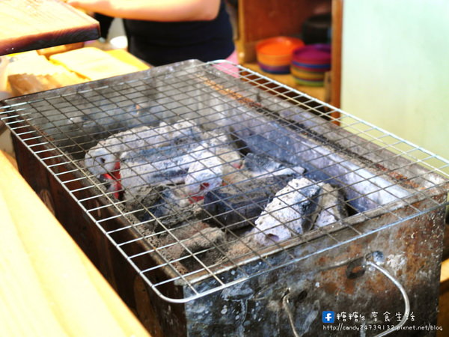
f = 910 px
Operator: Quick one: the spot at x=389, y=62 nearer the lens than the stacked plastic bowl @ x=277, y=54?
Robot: Yes
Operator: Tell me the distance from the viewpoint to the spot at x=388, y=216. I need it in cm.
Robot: Estimated at 153 cm.
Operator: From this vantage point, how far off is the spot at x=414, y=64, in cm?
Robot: The depth is 224 cm.
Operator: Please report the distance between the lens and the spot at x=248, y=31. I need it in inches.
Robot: About 120 in from the camera.
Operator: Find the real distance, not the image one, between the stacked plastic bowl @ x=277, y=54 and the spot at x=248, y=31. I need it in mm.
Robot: Somewhere around 189 mm.
